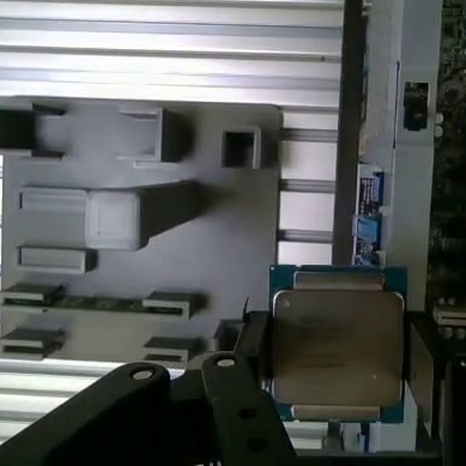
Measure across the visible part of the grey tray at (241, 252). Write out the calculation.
Physical size ≈ 21.6 cm
Edges: (2, 230), (274, 236)
Size in pixels = √((274 − 2)² + (236 − 230)²) = 272 px
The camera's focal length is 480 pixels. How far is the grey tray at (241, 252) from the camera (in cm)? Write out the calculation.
Depth = focal length × physical size / size in pixels = 480 × 21.6 / 272 = 38.1 cm
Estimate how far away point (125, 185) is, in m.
0.37
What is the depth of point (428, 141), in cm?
19.4
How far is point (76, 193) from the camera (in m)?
0.36
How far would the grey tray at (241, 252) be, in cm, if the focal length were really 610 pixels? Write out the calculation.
Depth = focal length × physical size / size in pixels = 610 × 21.6 / 272 = 48.4 cm
